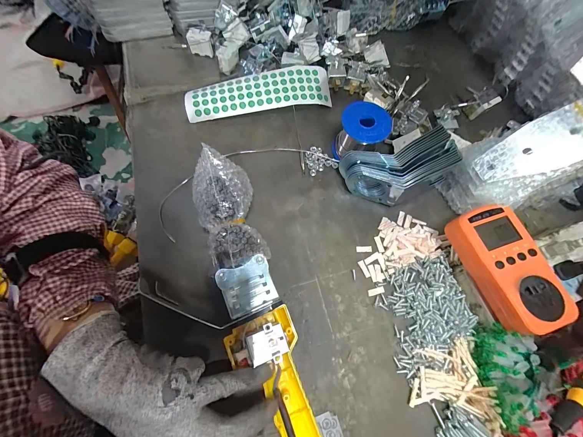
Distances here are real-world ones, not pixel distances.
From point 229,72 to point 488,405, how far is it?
0.53 metres

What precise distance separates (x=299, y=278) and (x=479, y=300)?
201mm

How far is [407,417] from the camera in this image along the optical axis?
0.26m

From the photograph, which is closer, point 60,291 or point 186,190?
point 60,291

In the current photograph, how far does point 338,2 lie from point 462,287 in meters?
0.51

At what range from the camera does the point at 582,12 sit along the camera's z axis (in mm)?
290

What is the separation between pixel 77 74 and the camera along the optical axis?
1354 millimetres

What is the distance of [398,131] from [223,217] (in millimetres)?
268

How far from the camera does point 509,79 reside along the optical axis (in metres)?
0.43

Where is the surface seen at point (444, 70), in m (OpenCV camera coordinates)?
(0.265, -0.257, 0.440)

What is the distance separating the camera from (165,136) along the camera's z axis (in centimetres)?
36.8

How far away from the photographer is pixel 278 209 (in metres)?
0.33

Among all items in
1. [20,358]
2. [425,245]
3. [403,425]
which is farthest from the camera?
[425,245]

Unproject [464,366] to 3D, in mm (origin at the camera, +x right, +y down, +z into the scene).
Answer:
(184, 158, 269)

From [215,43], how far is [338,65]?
7.82 inches

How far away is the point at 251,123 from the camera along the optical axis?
1.237ft

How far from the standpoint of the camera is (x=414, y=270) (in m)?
0.31

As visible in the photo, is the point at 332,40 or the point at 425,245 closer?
the point at 425,245

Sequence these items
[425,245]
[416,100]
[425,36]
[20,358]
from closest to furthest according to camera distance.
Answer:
[20,358] < [425,245] < [416,100] < [425,36]

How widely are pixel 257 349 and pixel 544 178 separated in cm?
33.7

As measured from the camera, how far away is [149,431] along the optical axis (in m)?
0.19

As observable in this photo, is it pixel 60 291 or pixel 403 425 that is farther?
pixel 403 425

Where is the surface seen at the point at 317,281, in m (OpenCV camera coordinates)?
(0.031, 0.075, 0.303)
